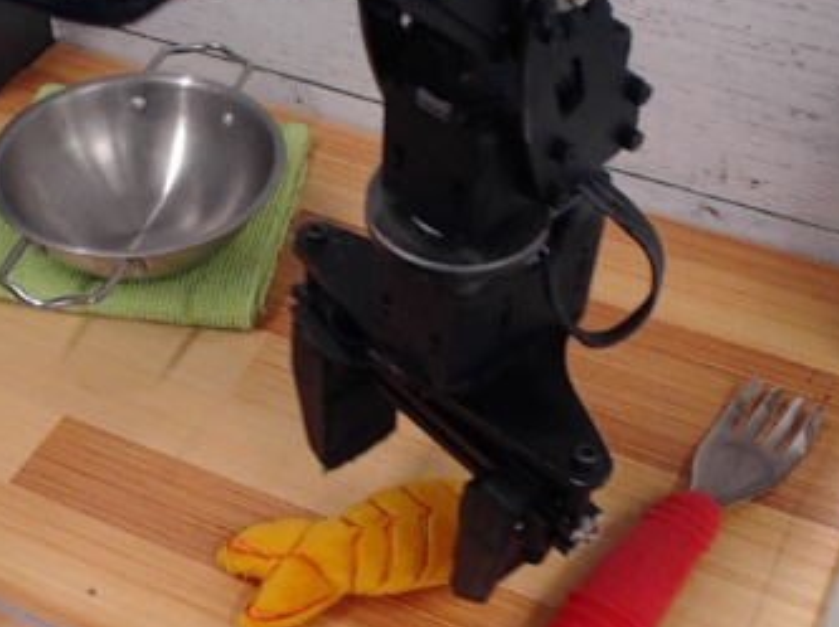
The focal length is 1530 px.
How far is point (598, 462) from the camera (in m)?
0.337
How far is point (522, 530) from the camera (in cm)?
35.5
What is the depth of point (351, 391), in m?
0.402
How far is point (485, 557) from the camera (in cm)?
36.6
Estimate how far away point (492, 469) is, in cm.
35.8
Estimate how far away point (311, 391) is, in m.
0.398
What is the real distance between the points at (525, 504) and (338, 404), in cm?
7.1
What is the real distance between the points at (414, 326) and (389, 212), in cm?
3.2
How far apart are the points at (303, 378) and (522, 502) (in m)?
0.075
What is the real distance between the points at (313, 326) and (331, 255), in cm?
1.8
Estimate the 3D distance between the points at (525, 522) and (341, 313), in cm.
7.1
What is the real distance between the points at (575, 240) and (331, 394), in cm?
8.3
